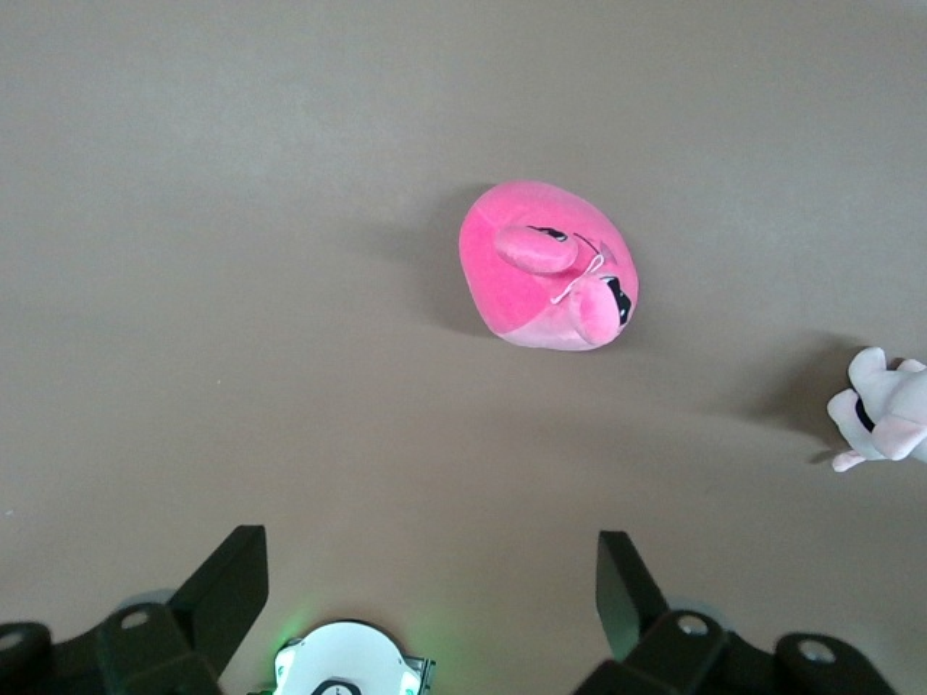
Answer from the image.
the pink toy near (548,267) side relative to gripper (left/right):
Right.
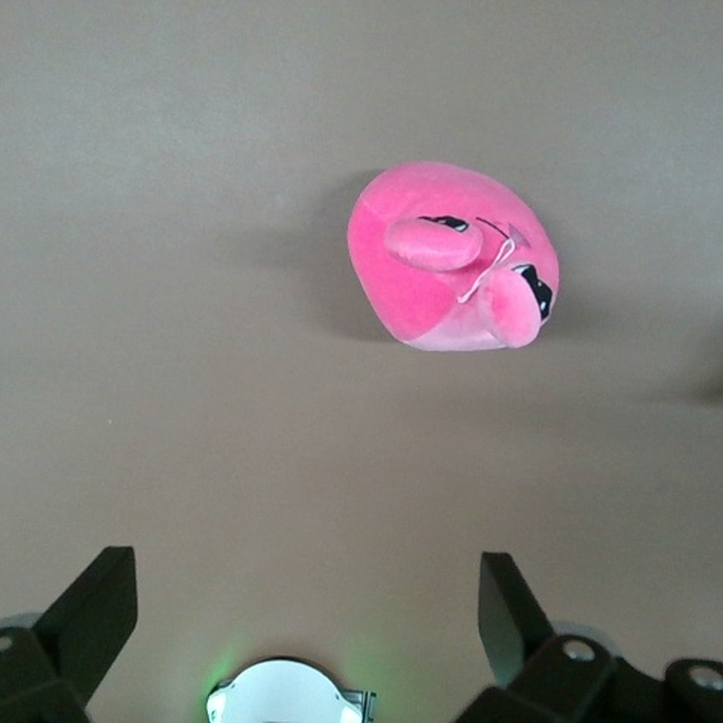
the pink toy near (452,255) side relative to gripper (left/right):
Right.
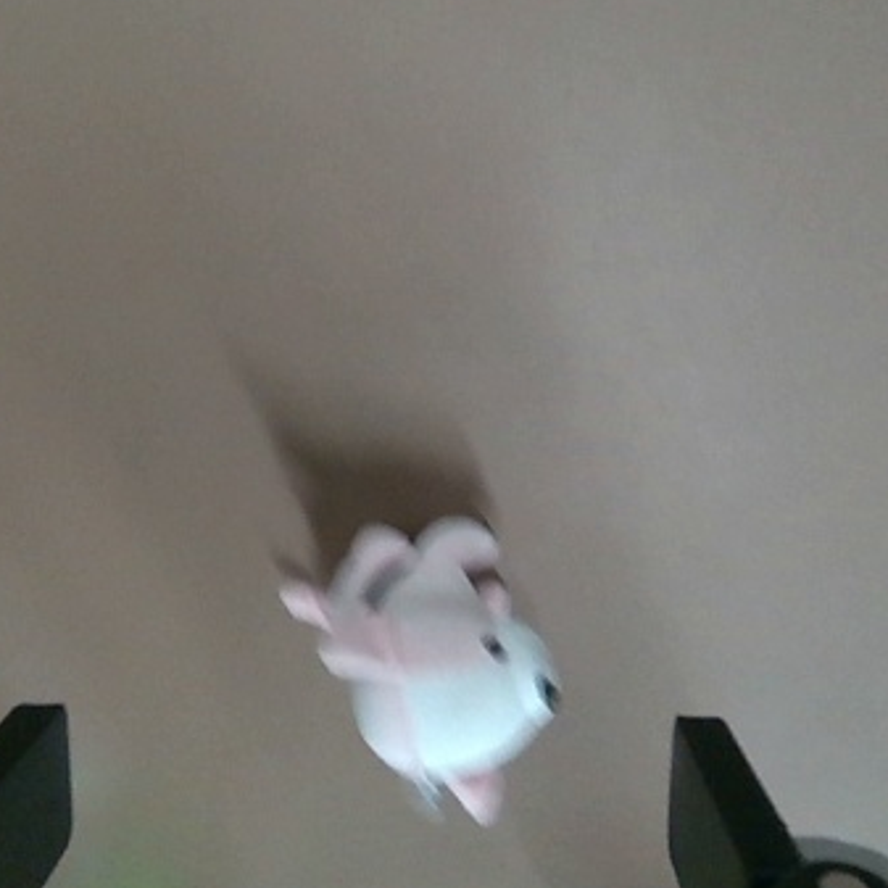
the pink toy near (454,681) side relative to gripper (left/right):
Right.
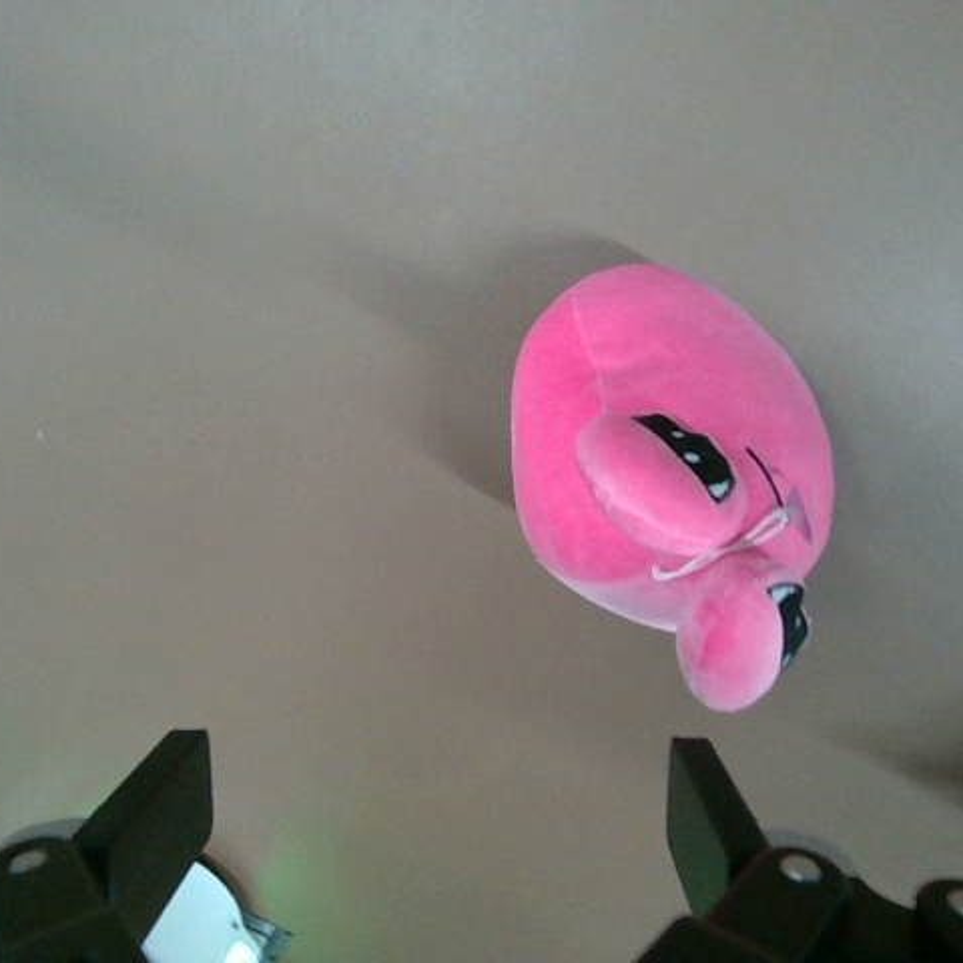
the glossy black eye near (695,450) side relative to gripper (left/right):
Right.
